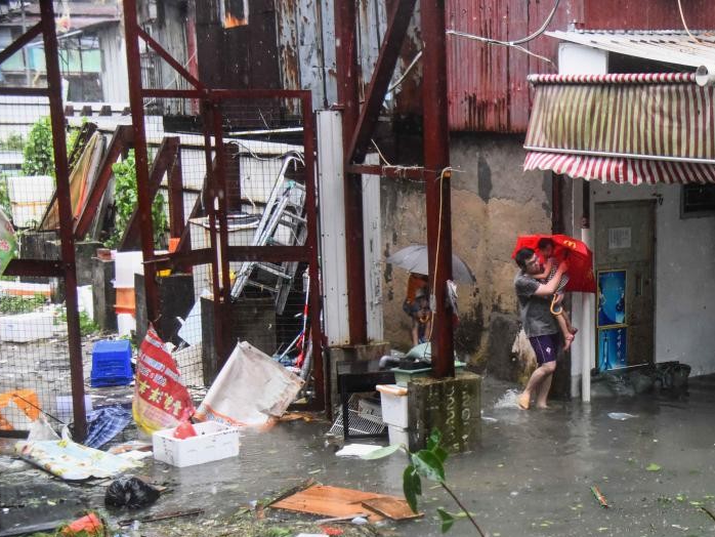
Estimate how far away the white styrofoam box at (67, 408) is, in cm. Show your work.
Edges: (55, 408), (93, 408)
True size ~ 39.1 cm
Size in pixels = 93 - 55 = 38 px
Focal length ~ 1100 px
Distance from the camera = focal length * true size / size in pixels = 1100 * 39.1 / 38 = 1131.8 cm
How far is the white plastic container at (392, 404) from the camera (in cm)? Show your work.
Edges: (392, 384), (392, 426)
True size ~ 37.9 cm
Size in pixels = 426 - 384 = 42 px
Distance from the camera = focal length * true size / size in pixels = 1100 * 37.9 / 42 = 992.6 cm
